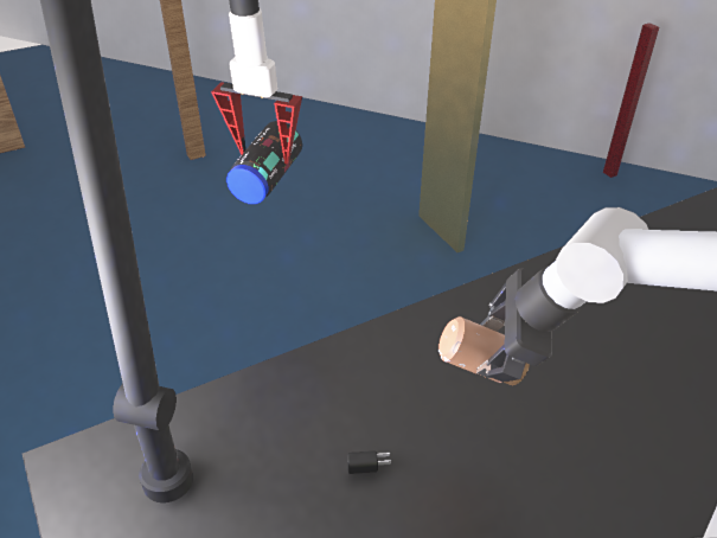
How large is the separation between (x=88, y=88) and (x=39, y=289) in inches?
88.06

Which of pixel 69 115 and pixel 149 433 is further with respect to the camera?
pixel 149 433

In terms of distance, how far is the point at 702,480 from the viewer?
1.001 meters

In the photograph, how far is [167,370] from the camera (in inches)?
92.05

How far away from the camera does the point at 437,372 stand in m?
1.157

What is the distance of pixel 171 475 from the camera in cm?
95.9

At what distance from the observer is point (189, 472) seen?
3.191 feet

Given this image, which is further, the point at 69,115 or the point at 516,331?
the point at 516,331

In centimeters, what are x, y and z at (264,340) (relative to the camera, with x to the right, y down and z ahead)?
(-32.7, 25.1, 244.5)

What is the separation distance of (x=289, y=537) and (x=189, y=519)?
14.2cm

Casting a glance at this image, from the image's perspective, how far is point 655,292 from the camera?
131.3cm

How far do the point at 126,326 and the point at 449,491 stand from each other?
504 millimetres

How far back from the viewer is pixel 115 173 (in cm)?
69.5

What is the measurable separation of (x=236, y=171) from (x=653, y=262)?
657mm

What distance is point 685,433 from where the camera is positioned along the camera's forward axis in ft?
3.493

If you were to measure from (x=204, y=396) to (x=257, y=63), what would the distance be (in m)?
0.522

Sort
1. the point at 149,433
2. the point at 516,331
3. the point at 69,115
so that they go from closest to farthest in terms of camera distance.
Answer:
the point at 69,115 → the point at 516,331 → the point at 149,433

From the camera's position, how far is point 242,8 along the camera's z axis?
0.972 meters

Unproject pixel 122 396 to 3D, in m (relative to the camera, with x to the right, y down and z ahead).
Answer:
(-0.292, 0.158, 0.866)

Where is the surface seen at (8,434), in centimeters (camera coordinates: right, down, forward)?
(-106.7, 50.5, 213.7)

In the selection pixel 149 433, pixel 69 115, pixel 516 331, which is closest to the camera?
pixel 69 115

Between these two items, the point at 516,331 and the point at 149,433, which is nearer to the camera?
the point at 516,331

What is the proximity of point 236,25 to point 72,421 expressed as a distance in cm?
160.8
